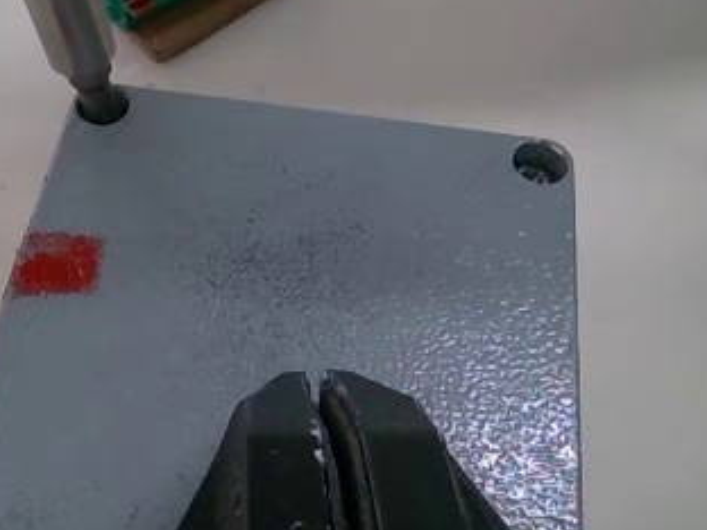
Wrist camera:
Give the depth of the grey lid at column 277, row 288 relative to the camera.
Somewhere near 111mm.

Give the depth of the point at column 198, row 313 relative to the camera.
Somewhere near 107mm.

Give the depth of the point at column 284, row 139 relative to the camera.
Somewhere near 125mm.

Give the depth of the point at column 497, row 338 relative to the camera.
Somewhere near 112mm.

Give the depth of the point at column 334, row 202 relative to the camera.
Somewhere near 120mm.

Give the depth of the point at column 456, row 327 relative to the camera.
Somewhere near 112mm.

